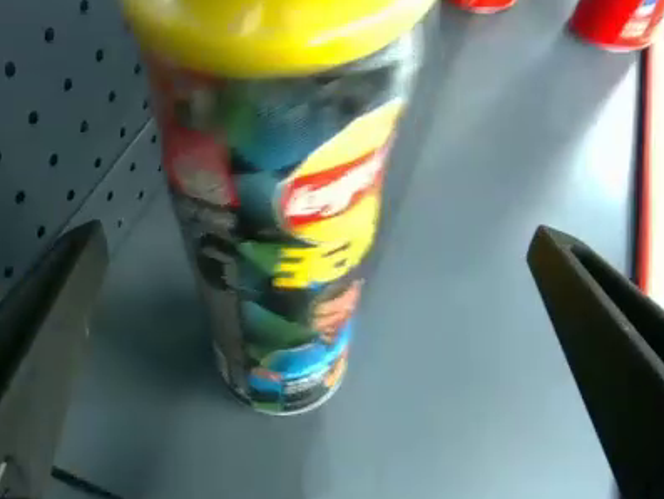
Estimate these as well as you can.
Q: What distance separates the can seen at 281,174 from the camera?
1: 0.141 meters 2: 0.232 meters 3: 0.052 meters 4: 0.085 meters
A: 1: 0.141 meters
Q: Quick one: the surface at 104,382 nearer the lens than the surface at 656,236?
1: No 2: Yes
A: 2: Yes
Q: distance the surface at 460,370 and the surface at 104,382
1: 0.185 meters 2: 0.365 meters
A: 1: 0.185 meters
